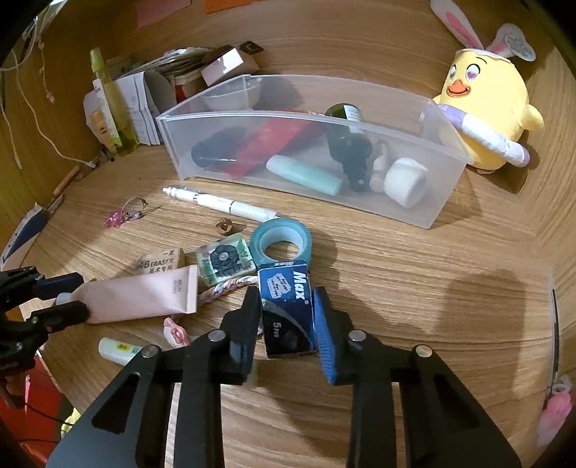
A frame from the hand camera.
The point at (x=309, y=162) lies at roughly 15.5 cm from the camera.
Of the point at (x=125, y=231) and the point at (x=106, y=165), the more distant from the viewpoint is the point at (x=106, y=165).
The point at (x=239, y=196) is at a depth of 19.4 cm.
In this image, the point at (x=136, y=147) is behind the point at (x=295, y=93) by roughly 6.5 cm.
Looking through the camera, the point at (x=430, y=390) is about 4.6 cm away.
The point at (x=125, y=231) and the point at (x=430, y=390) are 24.8 cm apart.
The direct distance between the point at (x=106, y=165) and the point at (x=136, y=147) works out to 6.9 cm.
